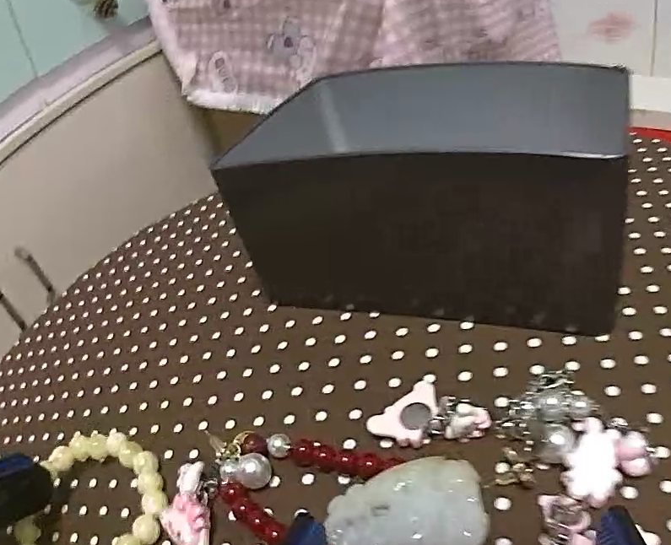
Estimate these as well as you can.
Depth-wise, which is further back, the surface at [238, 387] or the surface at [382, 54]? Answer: The surface at [382, 54]
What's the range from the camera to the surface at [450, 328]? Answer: About 18.4cm
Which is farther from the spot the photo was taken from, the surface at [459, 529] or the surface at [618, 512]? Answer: The surface at [459, 529]
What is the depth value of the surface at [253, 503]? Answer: About 14.7cm
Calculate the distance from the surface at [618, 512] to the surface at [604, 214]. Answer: About 8.3cm
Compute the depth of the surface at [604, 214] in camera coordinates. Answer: About 13.3cm
